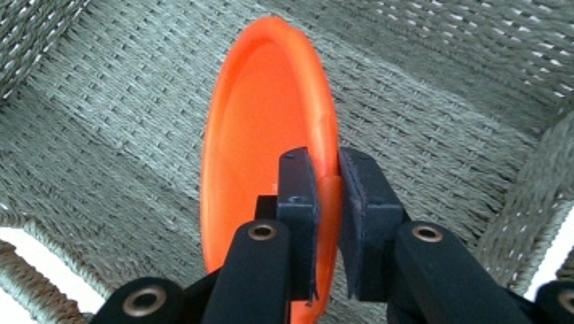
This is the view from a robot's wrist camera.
Give me the range from the camera to the basket floor at pixel x=108, y=102. Reply in plain English.
Answer:
Measured from the camera, the basket floor at pixel x=108, y=102 is 28.9 centimetres away.
Need to know the nearer one: the spot at x=310, y=213 or the spot at x=495, y=54. Reply in plain English.
Answer:
Between the spot at x=310, y=213 and the spot at x=495, y=54, the one more in the foreground is the spot at x=310, y=213.
Give me the depth of the spot at x=62, y=126. Reply in plain English.
Answer:
The depth of the spot at x=62, y=126 is 28.9 centimetres.
Now find how far the basket floor at pixel x=108, y=102 is from the spot at x=62, y=126. Reply in plain English.
Answer:
The actual distance between the spot at x=62, y=126 and the basket floor at pixel x=108, y=102 is close to 4.4 centimetres.
Estimate how far from the lens the spot at x=487, y=0 is. Reply in plain English.
Answer:
Seen from the camera, the spot at x=487, y=0 lies at a depth of 19.9 centimetres.
Let me know the depth of the spot at x=231, y=207. Reply in plain English.
Answer:
In this image, the depth of the spot at x=231, y=207 is roughly 20.9 centimetres.
Camera-to-spot at x=563, y=176 range? Reply in plain English.
Answer:
The spot at x=563, y=176 appears at a camera distance of 17.9 centimetres.
